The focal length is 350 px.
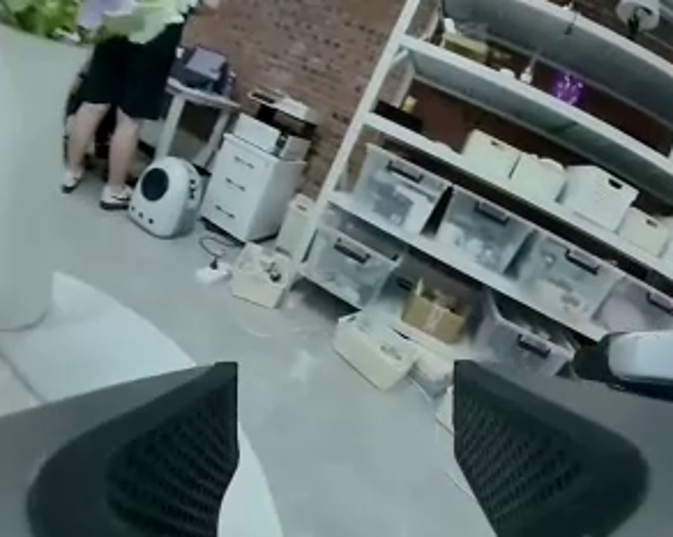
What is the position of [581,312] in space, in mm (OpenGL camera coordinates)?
(1086, -235, -1382)

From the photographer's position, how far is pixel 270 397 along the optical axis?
1190 mm

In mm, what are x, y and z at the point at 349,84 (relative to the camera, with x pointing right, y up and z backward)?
(79, 1212, -2083)

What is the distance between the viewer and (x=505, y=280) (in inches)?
58.32

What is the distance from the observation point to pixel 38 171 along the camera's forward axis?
0.203 metres

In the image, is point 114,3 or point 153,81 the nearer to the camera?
point 114,3

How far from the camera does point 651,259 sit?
124.1 cm

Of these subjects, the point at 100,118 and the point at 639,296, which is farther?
the point at 100,118

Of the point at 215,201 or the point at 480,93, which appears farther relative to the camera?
the point at 215,201

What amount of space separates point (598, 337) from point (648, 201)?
0.975m

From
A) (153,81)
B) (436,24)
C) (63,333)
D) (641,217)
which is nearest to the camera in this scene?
(63,333)

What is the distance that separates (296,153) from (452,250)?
1.087 meters

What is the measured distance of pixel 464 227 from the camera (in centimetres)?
153.4

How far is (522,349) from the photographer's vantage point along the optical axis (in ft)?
4.882

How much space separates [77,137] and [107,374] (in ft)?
6.083

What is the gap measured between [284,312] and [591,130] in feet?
5.318

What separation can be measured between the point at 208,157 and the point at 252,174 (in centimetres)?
76.0

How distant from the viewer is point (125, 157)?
1621 mm

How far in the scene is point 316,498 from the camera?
36.15 inches

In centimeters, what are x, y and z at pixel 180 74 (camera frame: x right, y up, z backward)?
(-114.0, 134.2, -212.7)

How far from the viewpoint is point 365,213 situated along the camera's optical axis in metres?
1.595

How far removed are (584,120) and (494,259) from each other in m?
0.735

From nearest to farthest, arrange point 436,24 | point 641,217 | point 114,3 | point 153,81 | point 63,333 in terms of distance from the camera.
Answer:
point 114,3 → point 63,333 → point 641,217 → point 153,81 → point 436,24
